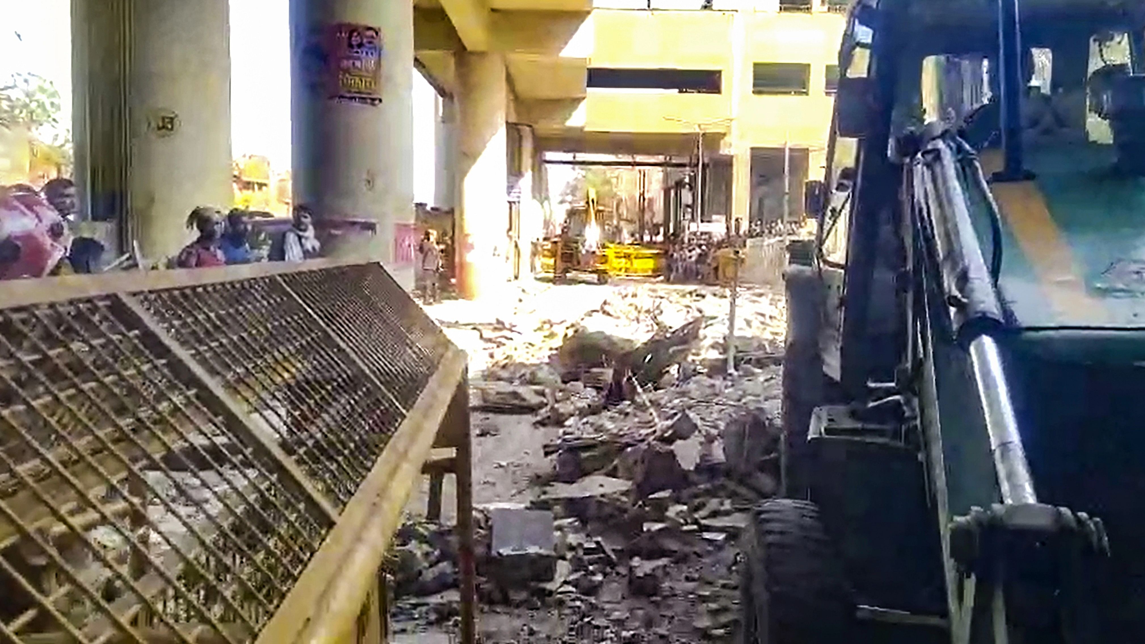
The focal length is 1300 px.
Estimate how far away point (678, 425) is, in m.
9.73
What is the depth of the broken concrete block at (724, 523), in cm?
738.3
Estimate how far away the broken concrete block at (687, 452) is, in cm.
933.6
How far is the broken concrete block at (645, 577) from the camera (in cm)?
627.7
